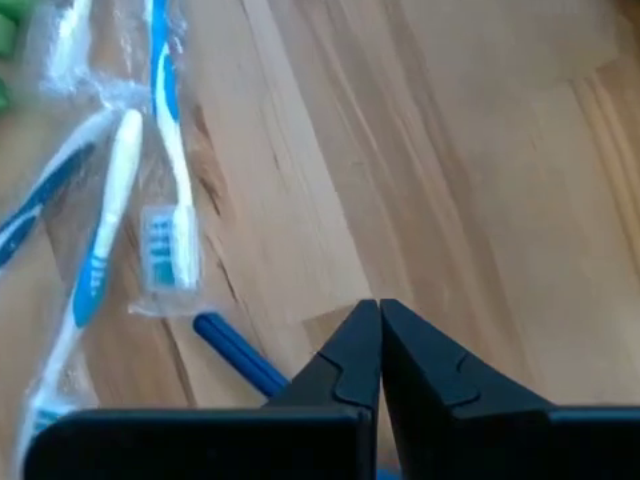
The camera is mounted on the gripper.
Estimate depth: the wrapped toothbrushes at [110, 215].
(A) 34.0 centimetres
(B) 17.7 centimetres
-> (B) 17.7 centimetres
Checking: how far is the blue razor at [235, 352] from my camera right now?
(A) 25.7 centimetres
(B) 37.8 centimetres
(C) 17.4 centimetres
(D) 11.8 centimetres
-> (C) 17.4 centimetres
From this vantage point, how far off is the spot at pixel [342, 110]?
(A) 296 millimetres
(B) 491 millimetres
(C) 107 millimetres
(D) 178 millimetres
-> (D) 178 millimetres
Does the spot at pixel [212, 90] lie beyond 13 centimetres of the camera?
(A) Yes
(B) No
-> (A) Yes
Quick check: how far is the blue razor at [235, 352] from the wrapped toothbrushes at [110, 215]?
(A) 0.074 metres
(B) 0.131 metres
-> (A) 0.074 metres
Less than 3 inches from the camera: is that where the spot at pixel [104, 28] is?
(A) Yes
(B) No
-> (B) No
